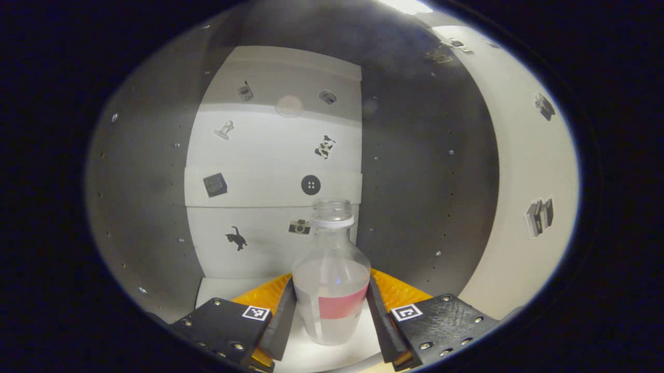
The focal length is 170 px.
Question: Distance of the pink label located at 340,306 from the lens? No need to be exact.
Answer: 9cm

Question: How much distance separates the camera from the point at 454,192? No need to be exact.
Answer: 18cm

Question: Is the point at 252,131 or the point at 366,179 the nearer one?
Answer: the point at 252,131

Question: If you stretched a string from the point at 252,131 straight to the pink label located at 340,306, how long would it be? No need to be exact.
Answer: 32cm

Question: Say the depth of the point at 223,85. No need to be exact.
Answer: 22cm

